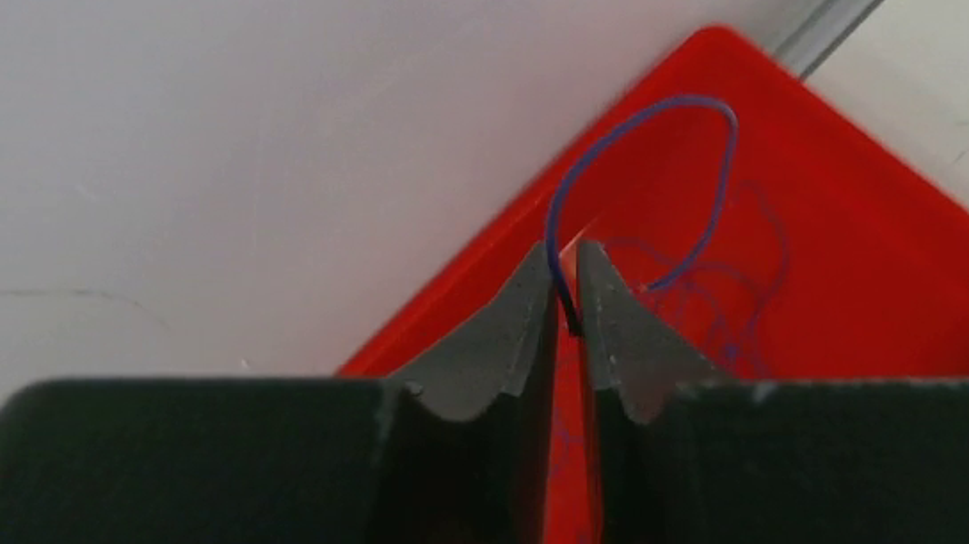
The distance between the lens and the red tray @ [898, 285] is 45.7cm.
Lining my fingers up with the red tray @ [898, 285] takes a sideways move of 23.8cm right.
